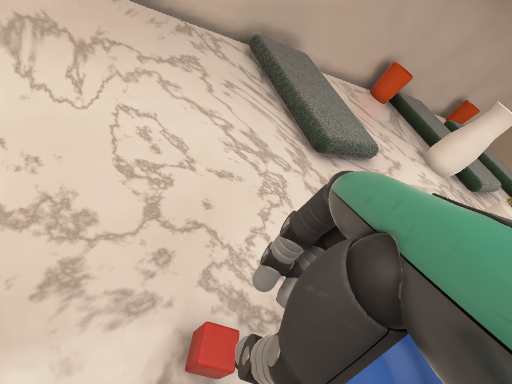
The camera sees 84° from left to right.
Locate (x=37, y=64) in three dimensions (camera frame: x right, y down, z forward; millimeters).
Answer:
(-286, -167, 372)

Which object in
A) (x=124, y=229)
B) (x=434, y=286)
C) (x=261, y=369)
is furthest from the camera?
(x=124, y=229)

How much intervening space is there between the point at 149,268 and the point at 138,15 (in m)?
0.554

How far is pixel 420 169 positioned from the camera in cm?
86.9

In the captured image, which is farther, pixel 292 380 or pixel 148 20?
pixel 148 20

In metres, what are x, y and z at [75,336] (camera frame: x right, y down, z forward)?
(-0.141, 0.113, 0.221)

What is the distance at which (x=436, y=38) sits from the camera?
43.17 inches

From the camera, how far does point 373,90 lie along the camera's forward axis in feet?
3.675

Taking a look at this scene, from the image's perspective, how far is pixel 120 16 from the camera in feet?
1.803

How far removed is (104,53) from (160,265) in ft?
1.215

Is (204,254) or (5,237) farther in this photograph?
(204,254)

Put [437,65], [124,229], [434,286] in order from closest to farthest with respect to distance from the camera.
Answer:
1. [434,286]
2. [124,229]
3. [437,65]

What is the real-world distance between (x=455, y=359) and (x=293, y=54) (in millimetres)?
848

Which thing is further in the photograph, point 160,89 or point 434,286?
point 160,89

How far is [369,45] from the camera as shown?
99.9cm

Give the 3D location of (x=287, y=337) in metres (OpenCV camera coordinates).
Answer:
(0.012, 0.056, 0.110)

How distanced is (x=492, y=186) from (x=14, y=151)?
1.309 metres

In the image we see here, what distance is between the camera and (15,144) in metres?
0.291

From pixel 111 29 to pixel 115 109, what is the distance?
0.724ft

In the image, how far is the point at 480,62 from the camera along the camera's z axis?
4.409 ft

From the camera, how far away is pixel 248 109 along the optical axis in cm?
57.3

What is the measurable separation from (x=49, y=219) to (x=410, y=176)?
2.684 ft

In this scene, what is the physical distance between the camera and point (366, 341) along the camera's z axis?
0.295 feet
